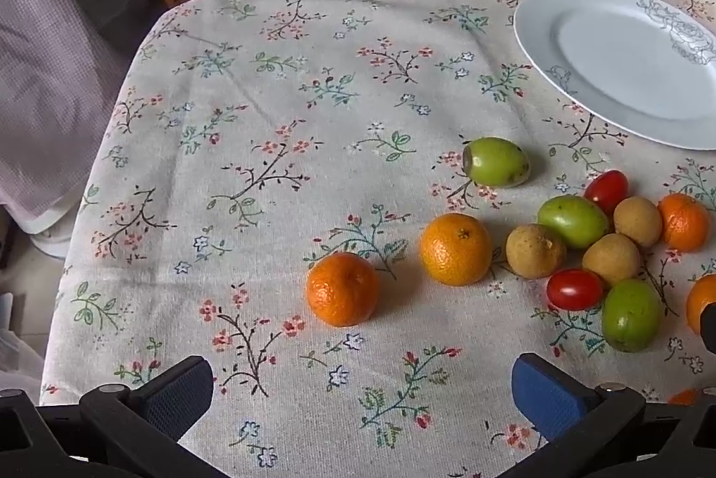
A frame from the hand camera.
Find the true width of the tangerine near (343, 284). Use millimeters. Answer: roughly 32 mm
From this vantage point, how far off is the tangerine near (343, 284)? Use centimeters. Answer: roughly 20.1 cm
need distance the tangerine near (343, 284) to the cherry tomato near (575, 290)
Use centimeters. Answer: roughly 10.5 cm
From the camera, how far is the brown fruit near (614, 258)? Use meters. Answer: roughly 0.199 m
